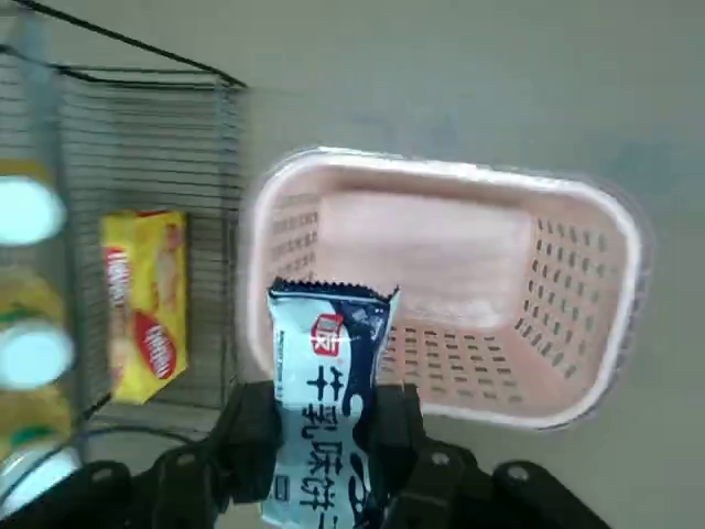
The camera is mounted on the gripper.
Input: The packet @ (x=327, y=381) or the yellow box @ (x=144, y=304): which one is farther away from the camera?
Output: The more distant is the yellow box.
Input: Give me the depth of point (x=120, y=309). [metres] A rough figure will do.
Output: I'd estimate 0.43 metres.
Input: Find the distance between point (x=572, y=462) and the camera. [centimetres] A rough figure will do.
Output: 52 centimetres from the camera.
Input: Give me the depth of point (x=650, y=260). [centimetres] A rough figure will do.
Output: It's 46 centimetres away.
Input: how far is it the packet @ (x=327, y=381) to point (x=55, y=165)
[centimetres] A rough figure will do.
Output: Best guess: 54 centimetres.
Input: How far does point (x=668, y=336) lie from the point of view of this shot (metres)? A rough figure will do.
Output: The depth is 0.48 metres.
